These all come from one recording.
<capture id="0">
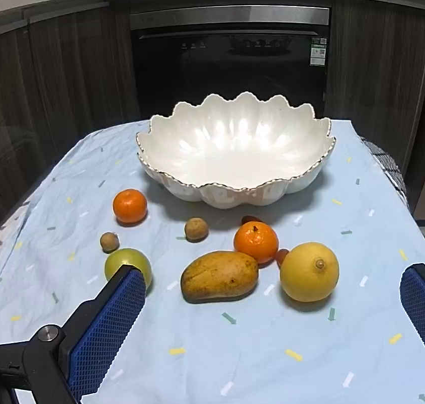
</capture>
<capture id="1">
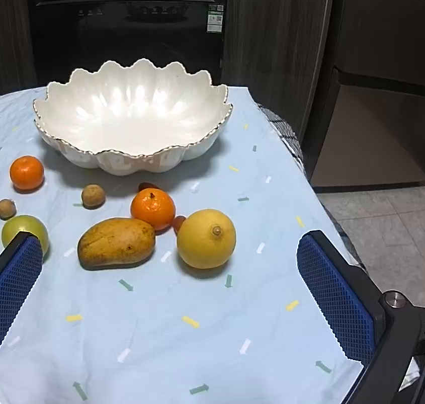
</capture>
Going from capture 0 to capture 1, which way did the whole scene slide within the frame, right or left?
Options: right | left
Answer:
left
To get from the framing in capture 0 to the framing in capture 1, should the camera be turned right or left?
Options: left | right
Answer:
right
